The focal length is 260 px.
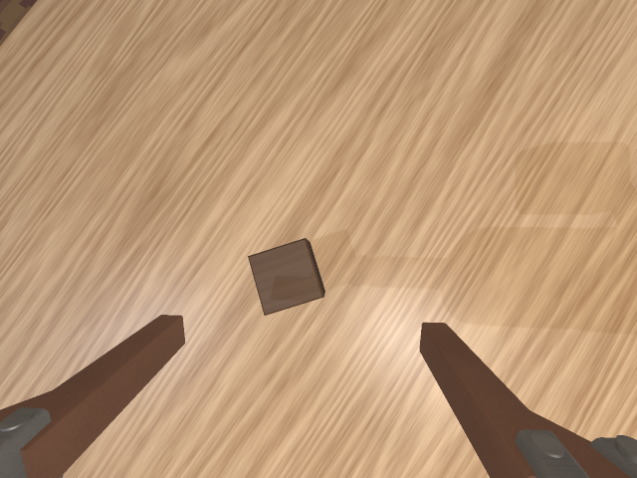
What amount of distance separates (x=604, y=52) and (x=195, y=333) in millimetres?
345

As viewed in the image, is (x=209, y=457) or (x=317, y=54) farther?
(x=317, y=54)

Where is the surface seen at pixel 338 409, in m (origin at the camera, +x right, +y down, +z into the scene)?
(0.013, 0.110, 0.167)

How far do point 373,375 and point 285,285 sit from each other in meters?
0.09

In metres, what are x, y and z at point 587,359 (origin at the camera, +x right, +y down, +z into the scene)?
(0.168, 0.075, 0.162)

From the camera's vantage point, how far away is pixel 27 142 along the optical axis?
199mm

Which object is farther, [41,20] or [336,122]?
[41,20]

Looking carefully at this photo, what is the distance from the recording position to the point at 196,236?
184 mm

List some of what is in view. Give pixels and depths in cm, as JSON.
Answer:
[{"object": "cube", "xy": [287, 276], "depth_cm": 14.3}]

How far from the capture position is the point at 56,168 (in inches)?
7.70

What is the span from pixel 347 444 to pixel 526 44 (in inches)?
11.80

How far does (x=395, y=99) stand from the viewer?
0.19m

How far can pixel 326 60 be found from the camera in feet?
0.63

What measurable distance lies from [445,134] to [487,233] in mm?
74

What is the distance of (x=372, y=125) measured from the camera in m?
0.19

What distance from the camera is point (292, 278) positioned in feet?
0.47

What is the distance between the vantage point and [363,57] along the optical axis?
7.55 inches
